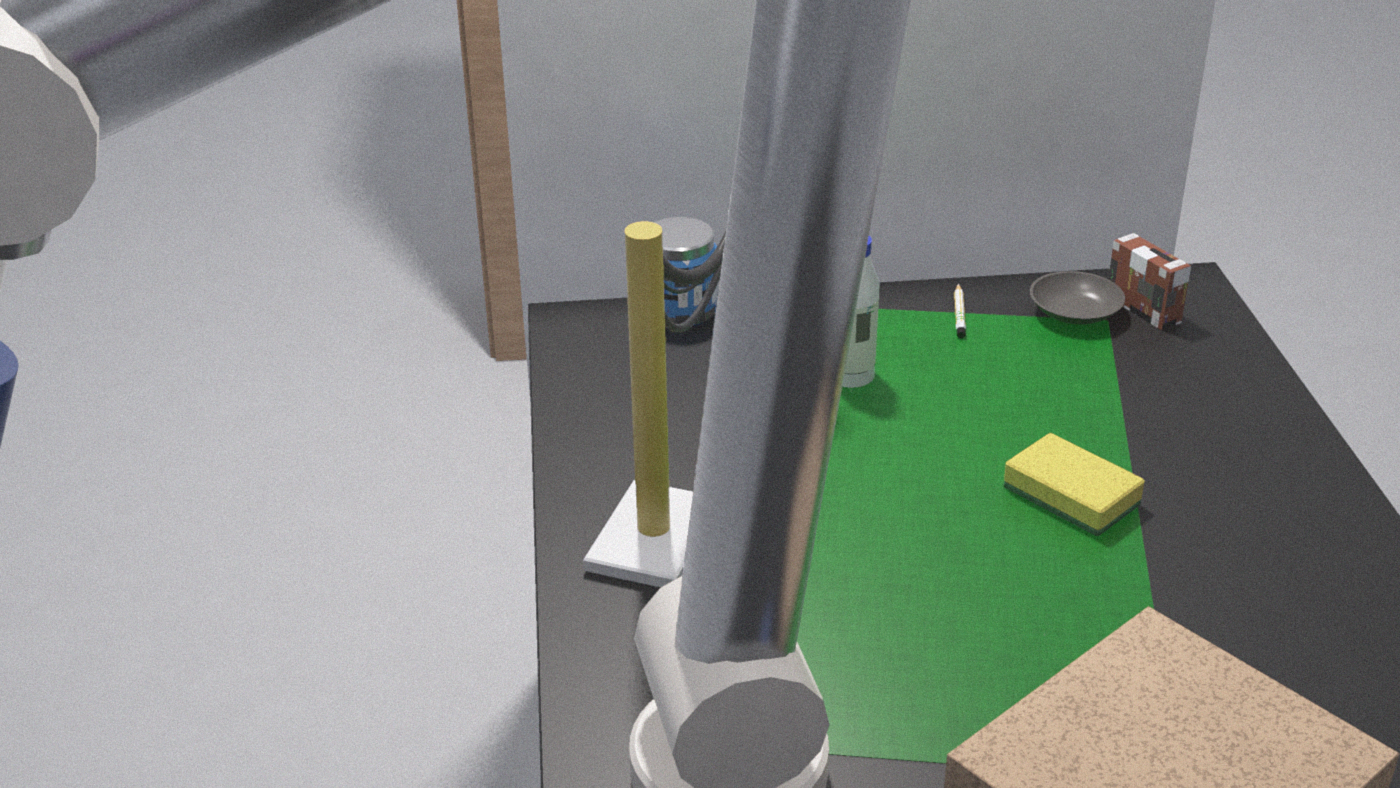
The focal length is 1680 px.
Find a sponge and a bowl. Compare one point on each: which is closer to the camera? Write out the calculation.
Sponge: at (1074, 484), depth: about 145.8 cm
Bowl: at (1077, 297), depth: about 177.0 cm
Compare the depths: 145.8 < 177.0
Closer: sponge
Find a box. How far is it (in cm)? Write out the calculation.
Pixel: (1150, 280)
Edge pixels: (1111, 261), (1184, 302)
Size in the image = sqrt((1184 - 1111)^2 + (302 - 261)^2) = 84 px
True size: about 8.7 cm
Depth = focal length * true size / size in the image = 1680 * 8.7 / 84 = 174.0 cm
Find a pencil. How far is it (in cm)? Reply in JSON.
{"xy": [960, 313], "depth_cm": 173.7}
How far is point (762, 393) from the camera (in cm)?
99.8
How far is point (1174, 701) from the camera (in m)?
1.204
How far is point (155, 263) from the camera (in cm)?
320.7
